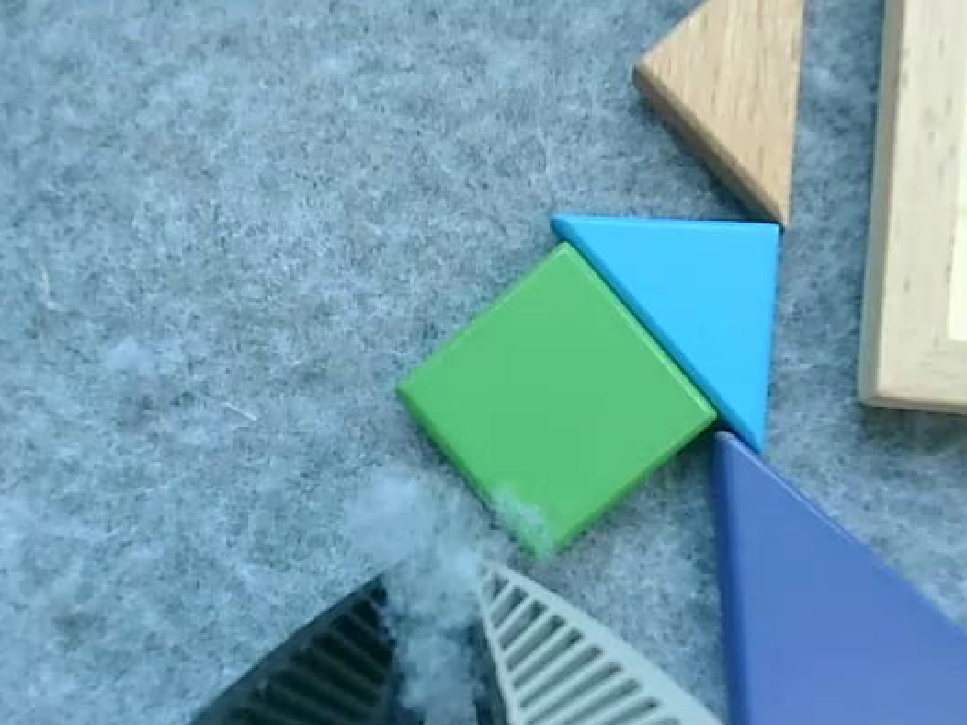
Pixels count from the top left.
Suppose a robot must pull the light blue triangle near (697, 280), not push it, so it ends up further off-centre in the image. Which side of the light blue triangle near (697, 280) should the gripper hold, left or right?
right
If the green square were shoved sideways into the large dark blue triangle near (848, 663), which side of the green square would take the hit, right or left, as the camera sees it?
right
Which side should I shove the large dark blue triangle near (848, 663) from, left or right, so it slides out of the frame across the more distant side edge?
right
When pixel columns are numbered from the right, which object has the smaller column index, the wooden triangle near (721, 74) or the green square?
the wooden triangle
With columns numbered from the left edge, is the column shift that would bring the light blue triangle near (697, 280) to the centre positive or negative?
negative
